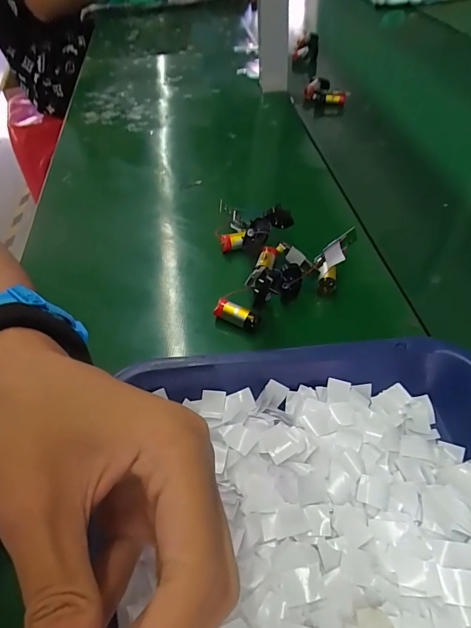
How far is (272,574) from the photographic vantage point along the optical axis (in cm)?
19.7

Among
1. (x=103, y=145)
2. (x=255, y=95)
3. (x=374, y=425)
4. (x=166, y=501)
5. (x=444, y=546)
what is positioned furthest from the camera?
(x=255, y=95)

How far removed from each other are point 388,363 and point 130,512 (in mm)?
190

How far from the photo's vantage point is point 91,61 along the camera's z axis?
76.5cm

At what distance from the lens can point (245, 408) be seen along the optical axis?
25.7 cm

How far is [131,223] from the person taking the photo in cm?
42.4

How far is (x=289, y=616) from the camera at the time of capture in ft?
0.613

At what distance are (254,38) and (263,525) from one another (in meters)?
0.884

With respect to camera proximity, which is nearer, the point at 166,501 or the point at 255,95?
the point at 166,501

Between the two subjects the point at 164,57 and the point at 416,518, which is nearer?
the point at 416,518

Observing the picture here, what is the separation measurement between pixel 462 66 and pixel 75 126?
79.4 centimetres

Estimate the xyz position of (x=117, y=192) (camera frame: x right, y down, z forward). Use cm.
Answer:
(-14.1, -14.5, 47.5)

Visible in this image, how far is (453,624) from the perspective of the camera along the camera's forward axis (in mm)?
188

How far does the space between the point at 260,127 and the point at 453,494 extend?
54.4cm

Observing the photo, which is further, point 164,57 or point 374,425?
point 164,57

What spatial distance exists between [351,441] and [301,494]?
4.5cm

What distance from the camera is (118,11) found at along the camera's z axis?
0.970m

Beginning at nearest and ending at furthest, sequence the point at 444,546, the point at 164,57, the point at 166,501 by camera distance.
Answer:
the point at 166,501
the point at 444,546
the point at 164,57

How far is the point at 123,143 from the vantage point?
20.87 inches

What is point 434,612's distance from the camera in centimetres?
18.9

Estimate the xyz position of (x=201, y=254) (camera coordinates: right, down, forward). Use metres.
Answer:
(-0.036, -0.061, 0.412)

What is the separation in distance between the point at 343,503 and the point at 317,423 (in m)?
0.047

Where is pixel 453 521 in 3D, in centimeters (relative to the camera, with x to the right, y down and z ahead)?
(11.5, 10.9, 21.0)
